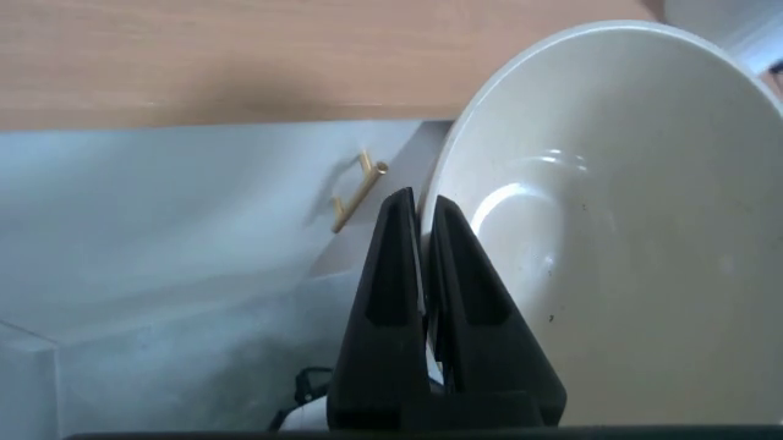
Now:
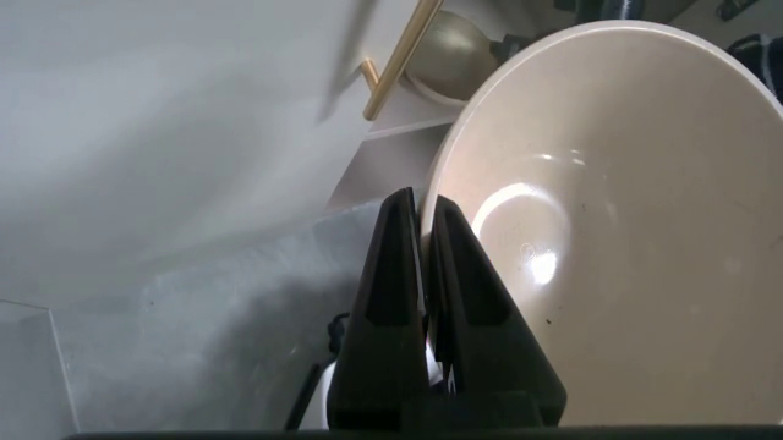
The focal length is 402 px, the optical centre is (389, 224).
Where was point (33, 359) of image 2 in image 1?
[38, 389]
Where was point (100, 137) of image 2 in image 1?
[160, 242]
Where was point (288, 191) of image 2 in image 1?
[275, 266]
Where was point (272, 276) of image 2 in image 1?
[252, 330]
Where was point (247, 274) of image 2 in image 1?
[231, 326]
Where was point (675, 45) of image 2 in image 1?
moved
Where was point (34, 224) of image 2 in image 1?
[92, 286]
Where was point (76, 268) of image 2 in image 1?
[99, 315]
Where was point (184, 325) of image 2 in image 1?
[169, 368]
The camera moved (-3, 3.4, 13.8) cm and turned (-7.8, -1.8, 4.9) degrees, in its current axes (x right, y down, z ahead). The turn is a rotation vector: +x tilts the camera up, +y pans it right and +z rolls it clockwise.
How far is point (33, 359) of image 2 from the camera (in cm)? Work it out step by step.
Same point in image 1: (38, 389)
Lens distortion: small
Without the rotation = (38, 389) rotated by (7.8, 1.8, -4.9) degrees = (88, 351)
Disparity in x = 88 − 33 = 55 px
Pixels from centre = 88 − 389 = -301 px
Depth = (focal length × move right − pixels from centre × move ahead) ÷ disparity = (402 × (-3) − (-301) × 13.8) ÷ 55 = (-1206 − (-4153.8)) ÷ 55 = 2947.8 ÷ 55 = 53.6 cm
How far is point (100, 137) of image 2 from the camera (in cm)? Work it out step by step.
Same point in image 1: (160, 242)
Lens distortion: small
Without the rotation = (160, 242) rotated by (7.8, 1.8, -4.9) degrees = (176, 206)
Disparity in x = 176 − 100 = 76 px
Pixels from centre = 176 − 389 = -213 px
Depth = (focal length × move right − pixels from centre × move ahead) ÷ disparity = (402 × (-3) − (-213) × 13.8) ÷ 76 = (-1206 − (-2939.4)) ÷ 76 = 1733.4 ÷ 76 = 22.8 cm
